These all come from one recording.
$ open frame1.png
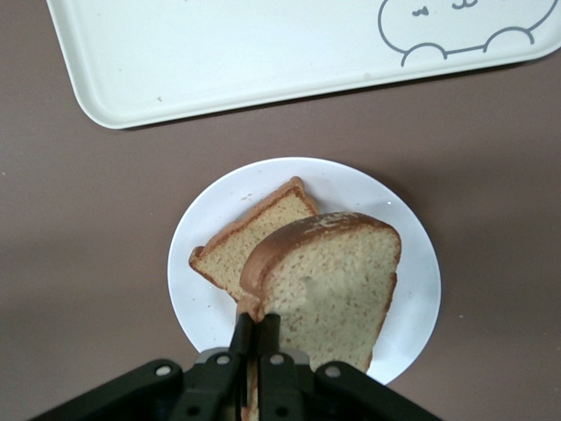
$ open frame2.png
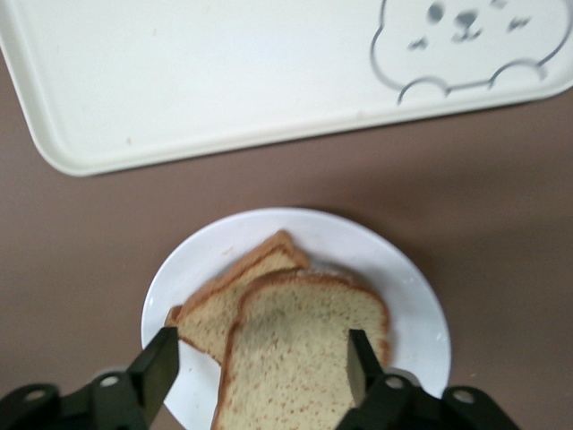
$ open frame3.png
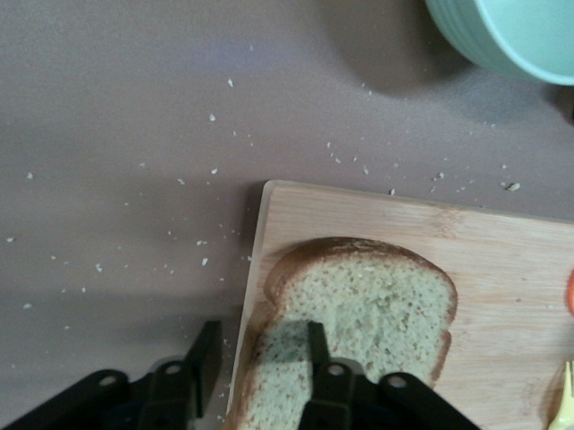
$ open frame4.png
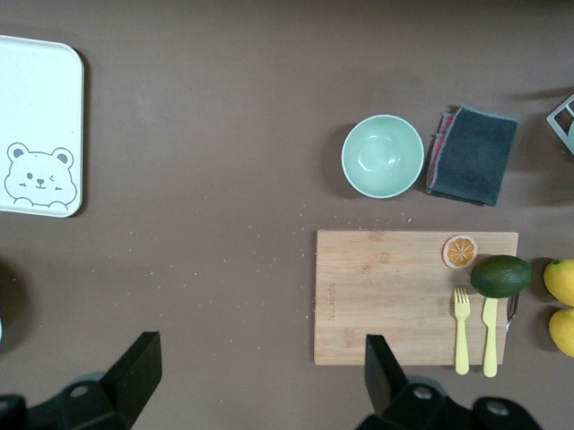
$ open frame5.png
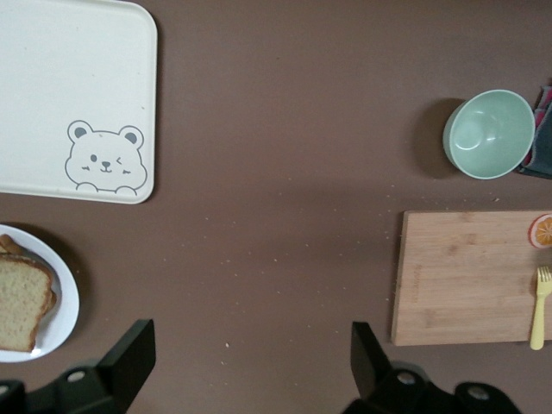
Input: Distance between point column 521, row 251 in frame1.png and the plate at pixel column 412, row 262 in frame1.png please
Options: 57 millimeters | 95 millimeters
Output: 95 millimeters
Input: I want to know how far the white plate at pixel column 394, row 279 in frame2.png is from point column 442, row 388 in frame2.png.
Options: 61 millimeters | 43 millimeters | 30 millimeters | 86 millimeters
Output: 86 millimeters
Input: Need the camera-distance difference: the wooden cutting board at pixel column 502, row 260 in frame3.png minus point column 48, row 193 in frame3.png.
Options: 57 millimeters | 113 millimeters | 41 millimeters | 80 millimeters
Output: 57 millimeters
